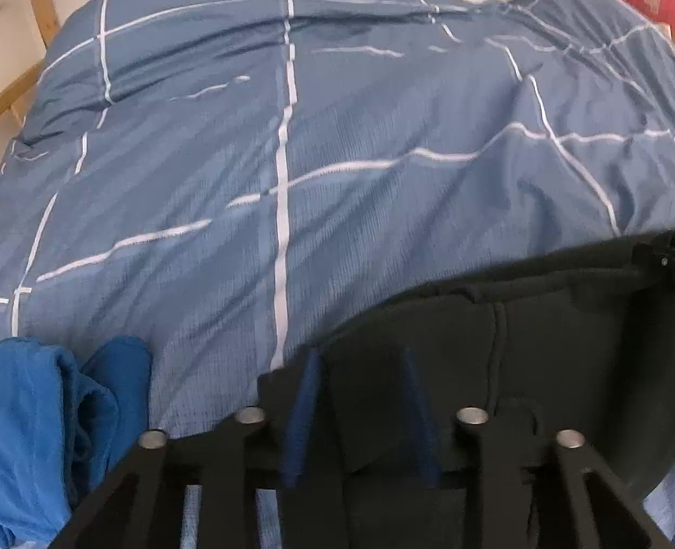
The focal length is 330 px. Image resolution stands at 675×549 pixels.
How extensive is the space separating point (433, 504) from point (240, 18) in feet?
2.120

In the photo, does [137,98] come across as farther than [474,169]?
Yes

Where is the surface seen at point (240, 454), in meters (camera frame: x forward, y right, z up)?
(0.066, -0.023, -0.041)

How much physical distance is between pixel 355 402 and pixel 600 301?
17.4 centimetres

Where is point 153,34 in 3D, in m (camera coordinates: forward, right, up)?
(0.380, -0.319, 0.396)

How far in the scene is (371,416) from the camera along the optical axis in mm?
131

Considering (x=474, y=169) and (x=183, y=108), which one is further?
(x=183, y=108)

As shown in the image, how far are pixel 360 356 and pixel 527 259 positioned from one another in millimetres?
149

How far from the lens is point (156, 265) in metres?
0.237

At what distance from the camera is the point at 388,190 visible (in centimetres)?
25.5

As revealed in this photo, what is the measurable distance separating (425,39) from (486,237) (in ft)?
1.518

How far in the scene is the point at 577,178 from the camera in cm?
26.1

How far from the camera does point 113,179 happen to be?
0.299m

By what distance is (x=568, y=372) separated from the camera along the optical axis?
0.500ft

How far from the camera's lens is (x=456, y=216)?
24.2 centimetres

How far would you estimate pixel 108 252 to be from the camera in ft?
0.799

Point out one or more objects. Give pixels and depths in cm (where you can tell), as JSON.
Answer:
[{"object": "blue checked duvet", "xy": [363, 119], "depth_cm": 28.7}, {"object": "folded bright blue garment", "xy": [35, 426]}]

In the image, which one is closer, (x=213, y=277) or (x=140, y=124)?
(x=213, y=277)
